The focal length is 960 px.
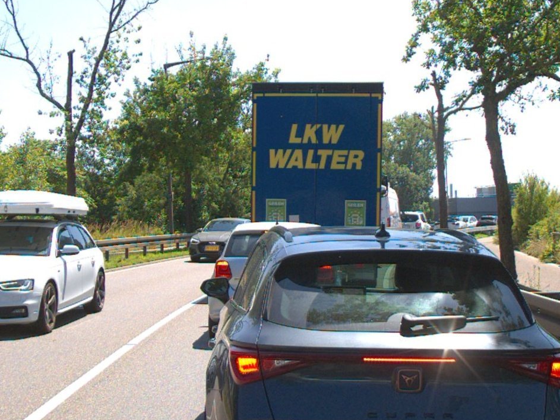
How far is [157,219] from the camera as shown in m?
52.1

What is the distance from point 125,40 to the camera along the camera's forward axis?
28.7 meters

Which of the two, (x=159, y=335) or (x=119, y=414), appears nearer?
(x=119, y=414)

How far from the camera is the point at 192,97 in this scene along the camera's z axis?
38948 millimetres

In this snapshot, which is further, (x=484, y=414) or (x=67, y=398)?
(x=67, y=398)

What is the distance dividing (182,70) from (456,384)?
1422 inches

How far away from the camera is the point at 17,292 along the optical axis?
40.6ft

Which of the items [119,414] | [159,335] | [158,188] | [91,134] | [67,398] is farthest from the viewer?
[158,188]

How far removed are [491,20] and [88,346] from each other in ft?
26.4

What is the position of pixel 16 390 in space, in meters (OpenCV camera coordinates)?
(-2.32, 1.51, 8.37)

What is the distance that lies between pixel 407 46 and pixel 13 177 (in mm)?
24232

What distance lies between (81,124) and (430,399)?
2518 centimetres

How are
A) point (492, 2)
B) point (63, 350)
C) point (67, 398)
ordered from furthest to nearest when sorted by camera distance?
1. point (492, 2)
2. point (63, 350)
3. point (67, 398)

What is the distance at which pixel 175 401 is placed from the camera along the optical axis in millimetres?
7969

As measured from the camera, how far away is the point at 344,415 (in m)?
3.84

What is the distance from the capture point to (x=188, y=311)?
1538 cm

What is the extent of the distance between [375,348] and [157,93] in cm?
3479

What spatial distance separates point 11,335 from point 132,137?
27.6 metres

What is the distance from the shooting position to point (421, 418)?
378 centimetres

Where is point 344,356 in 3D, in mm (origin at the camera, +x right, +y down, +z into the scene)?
(263, 573, 3942)

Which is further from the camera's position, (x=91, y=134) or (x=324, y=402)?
(x=91, y=134)

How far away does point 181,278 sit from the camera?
22.9m

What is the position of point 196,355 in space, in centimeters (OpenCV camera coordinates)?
(-94, 156, 1074)
